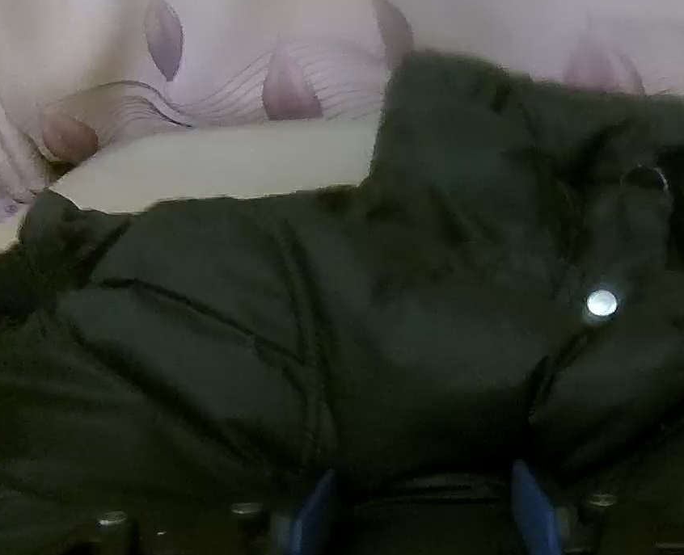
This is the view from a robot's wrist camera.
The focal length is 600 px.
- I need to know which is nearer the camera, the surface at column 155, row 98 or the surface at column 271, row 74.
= surface at column 271, row 74
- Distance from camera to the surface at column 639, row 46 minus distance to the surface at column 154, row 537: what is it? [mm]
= 255
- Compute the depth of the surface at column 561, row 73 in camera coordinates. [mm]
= 375
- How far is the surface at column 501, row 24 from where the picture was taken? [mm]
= 374
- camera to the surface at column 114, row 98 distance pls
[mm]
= 621
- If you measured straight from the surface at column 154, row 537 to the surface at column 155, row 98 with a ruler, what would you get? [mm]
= 594
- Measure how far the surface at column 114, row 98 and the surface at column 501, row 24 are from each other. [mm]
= 433
